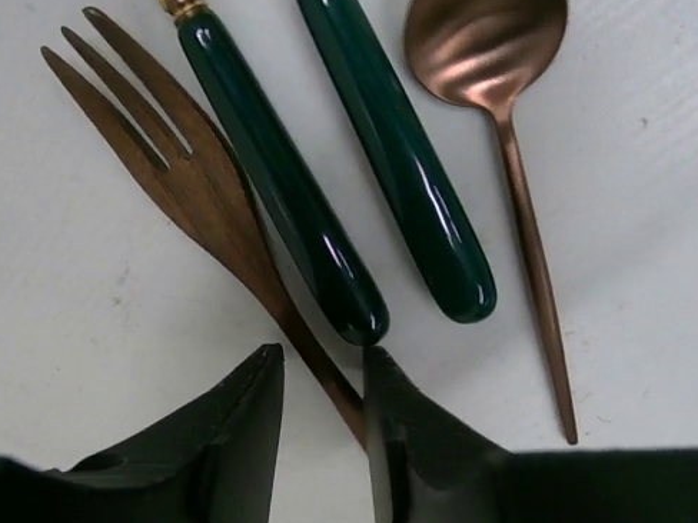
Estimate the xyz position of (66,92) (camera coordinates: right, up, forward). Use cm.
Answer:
(-6.4, 3.9, 12.8)

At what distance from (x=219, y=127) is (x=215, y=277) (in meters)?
0.039

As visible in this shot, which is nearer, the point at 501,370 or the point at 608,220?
the point at 608,220

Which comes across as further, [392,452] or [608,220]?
[608,220]

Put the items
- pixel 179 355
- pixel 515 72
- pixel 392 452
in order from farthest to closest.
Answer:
pixel 179 355, pixel 515 72, pixel 392 452

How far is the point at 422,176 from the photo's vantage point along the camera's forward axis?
11.7cm

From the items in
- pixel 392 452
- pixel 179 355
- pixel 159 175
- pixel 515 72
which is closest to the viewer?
pixel 392 452

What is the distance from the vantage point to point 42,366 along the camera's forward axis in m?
0.166

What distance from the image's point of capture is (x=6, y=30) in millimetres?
124

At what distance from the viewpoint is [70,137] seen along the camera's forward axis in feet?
0.435

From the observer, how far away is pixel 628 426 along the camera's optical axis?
0.145m

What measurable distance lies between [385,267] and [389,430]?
0.181ft

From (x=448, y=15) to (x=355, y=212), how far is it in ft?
0.148

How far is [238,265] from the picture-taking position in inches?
5.46

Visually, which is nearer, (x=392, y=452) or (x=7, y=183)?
(x=392, y=452)

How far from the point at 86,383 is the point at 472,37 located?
14.3 centimetres

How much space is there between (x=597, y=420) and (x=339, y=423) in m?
0.070

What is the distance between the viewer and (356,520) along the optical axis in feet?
0.576

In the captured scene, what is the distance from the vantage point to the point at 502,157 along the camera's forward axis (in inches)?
4.72

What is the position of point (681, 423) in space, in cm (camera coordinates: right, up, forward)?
(8.6, -4.2, 14.3)

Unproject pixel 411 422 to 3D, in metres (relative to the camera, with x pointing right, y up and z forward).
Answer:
(0.010, -0.026, 0.089)

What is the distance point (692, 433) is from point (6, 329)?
0.194m

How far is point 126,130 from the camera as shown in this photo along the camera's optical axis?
128 millimetres
